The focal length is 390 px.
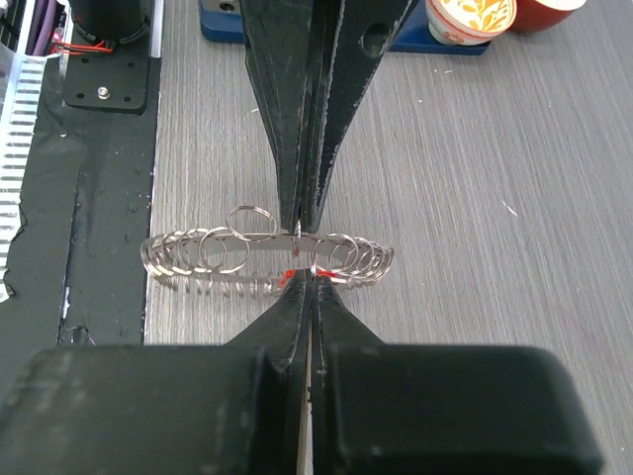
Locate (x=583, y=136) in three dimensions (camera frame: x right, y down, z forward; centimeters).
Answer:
(34.0, -12.9, 49.1)

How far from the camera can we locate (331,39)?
0.11 metres

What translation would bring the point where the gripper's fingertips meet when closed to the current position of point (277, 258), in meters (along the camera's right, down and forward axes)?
(-0.034, 0.002, 0.201)

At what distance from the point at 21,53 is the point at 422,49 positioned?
0.43m

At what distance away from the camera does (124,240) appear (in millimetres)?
327

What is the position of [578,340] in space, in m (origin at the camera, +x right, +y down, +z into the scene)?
(0.267, 0.106, 0.393)

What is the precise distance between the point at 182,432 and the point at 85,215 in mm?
351

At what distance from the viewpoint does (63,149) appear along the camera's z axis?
338 millimetres

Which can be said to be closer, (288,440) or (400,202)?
(288,440)

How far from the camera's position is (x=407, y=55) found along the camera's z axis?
469mm

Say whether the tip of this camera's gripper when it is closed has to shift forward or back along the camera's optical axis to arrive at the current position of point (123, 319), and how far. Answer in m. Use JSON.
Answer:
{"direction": "forward", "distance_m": 0.158}

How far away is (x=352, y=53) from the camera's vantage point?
0.11 m

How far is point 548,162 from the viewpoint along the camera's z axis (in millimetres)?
463

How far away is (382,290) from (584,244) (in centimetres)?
25.5

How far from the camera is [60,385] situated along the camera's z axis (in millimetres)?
32

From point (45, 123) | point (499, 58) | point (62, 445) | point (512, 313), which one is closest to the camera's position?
point (62, 445)

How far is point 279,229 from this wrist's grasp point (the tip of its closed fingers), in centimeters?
21.5

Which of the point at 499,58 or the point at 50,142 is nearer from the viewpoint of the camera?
the point at 50,142

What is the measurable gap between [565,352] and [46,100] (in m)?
0.55

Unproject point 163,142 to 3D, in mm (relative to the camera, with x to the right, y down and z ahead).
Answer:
(-145, -88, 363)

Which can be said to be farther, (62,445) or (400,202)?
(400,202)

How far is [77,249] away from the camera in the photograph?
1.035ft

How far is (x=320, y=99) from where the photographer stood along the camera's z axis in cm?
12.0

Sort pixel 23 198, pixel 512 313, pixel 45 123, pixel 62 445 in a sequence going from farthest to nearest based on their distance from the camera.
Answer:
pixel 512 313 → pixel 45 123 → pixel 23 198 → pixel 62 445

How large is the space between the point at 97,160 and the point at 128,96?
2.79 inches

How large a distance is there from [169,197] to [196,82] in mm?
130

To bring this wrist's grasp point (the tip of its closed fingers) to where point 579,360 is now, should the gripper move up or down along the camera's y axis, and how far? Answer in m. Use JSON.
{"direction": "down", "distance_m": 0.107}
